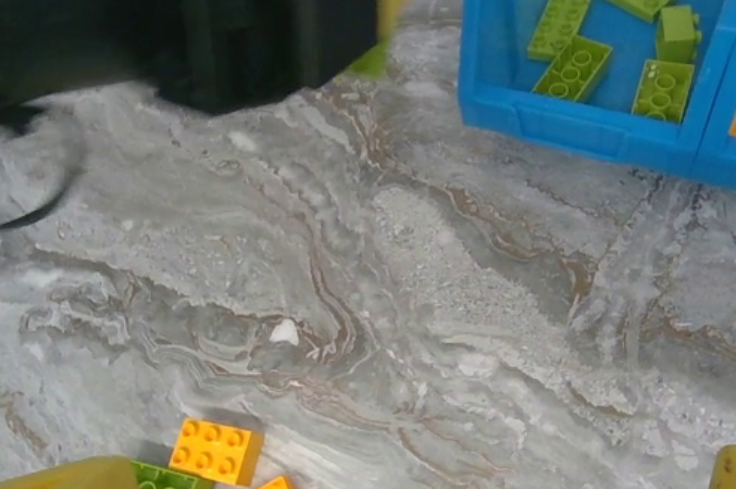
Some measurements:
Which vertical direction in the frame gets the lime-green brick at (660,97) over to the orange brick at (218,452)?
=> Down.
For the lime-green brick at (660,97), the stationary target, which direction must the orange brick at (218,452) be moved horizontally in the image?
=> Right.
Is the orange brick at (218,452) skinnier than 0.07 metres?
=> Yes.
